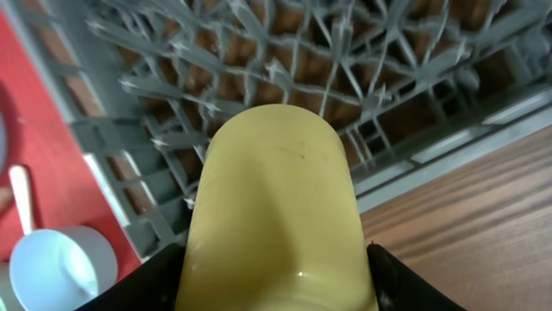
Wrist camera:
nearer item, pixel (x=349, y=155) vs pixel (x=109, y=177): pixel (x=109, y=177)
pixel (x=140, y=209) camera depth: 23.9 cm
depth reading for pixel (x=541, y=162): 24.6 cm
